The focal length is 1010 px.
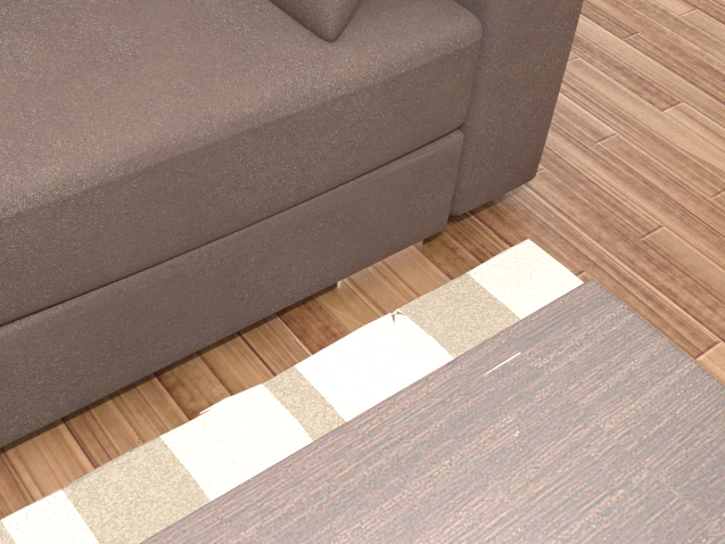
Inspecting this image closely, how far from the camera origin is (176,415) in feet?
5.68

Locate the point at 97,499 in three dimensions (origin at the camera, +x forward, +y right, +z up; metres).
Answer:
(1.60, -0.41, -0.35)

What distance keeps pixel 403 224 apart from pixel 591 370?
832 millimetres

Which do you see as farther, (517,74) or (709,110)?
(709,110)

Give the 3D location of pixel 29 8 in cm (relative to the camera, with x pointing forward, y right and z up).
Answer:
(153, -51, 40)

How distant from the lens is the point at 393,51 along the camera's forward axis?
1.61 m

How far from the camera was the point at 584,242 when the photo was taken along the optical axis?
84.1 inches

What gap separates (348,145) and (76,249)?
0.48 m

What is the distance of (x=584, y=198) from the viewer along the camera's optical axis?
224 cm

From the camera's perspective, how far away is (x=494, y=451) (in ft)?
3.45

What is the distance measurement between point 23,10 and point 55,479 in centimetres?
73

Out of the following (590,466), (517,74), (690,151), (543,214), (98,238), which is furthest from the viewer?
(690,151)

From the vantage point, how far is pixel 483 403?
1095 millimetres

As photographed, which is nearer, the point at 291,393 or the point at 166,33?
the point at 166,33

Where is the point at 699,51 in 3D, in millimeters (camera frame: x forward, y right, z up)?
(2741, 932, 609)

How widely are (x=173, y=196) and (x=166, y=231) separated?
0.06 metres

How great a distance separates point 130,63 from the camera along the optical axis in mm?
1474

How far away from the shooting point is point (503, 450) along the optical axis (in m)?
1.05

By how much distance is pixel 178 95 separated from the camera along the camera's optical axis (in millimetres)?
1447

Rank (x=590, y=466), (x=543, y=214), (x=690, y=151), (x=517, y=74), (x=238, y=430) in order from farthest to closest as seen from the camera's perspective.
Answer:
(x=690, y=151)
(x=543, y=214)
(x=517, y=74)
(x=238, y=430)
(x=590, y=466)

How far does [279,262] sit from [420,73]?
404 millimetres

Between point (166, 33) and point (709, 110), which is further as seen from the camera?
point (709, 110)

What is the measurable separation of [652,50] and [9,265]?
6.41ft
